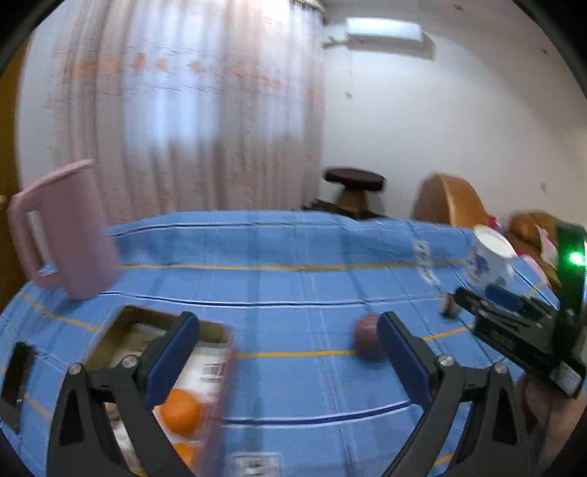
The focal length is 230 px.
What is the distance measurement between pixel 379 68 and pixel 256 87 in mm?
1530

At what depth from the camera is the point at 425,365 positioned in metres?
0.065

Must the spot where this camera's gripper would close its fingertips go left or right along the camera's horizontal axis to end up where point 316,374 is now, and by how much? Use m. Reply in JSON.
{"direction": "right", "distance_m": 0.030}

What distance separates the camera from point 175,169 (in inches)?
41.06

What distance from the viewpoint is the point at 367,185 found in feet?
6.153

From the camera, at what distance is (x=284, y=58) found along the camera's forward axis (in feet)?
4.443

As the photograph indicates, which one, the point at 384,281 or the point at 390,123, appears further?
the point at 390,123

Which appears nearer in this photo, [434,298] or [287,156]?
[434,298]

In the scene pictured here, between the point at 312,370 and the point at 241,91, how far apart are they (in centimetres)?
150.4

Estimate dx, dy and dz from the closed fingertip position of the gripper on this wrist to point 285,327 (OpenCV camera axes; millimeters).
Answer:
(-2, 58, 130)

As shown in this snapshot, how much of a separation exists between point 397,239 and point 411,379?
0.349 metres

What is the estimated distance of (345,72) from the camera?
6.005 feet

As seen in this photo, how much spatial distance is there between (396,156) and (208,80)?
2.004 m

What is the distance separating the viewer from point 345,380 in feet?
0.649

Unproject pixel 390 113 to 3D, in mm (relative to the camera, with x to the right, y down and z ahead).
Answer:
(1108, -1480, 1889)

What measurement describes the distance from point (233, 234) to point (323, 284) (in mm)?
170

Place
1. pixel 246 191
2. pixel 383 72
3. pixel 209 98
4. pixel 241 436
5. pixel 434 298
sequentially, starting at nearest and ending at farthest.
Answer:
pixel 241 436
pixel 434 298
pixel 209 98
pixel 246 191
pixel 383 72

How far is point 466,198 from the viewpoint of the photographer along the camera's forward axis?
101.1 cm

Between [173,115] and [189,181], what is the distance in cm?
38.8

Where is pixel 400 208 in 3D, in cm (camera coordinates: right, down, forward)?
(130.2, -48.5, 231.1)

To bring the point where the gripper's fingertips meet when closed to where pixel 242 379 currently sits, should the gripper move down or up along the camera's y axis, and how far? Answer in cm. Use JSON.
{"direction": "down", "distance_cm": 9.5}

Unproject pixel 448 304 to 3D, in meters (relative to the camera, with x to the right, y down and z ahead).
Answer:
(0.234, 0.078, 0.259)

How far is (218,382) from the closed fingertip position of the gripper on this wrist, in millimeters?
93

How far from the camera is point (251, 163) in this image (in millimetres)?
1469

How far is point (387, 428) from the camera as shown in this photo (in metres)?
0.145

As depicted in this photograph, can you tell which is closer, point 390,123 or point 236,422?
point 236,422

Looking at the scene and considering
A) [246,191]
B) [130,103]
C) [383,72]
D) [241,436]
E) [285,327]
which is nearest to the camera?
[241,436]
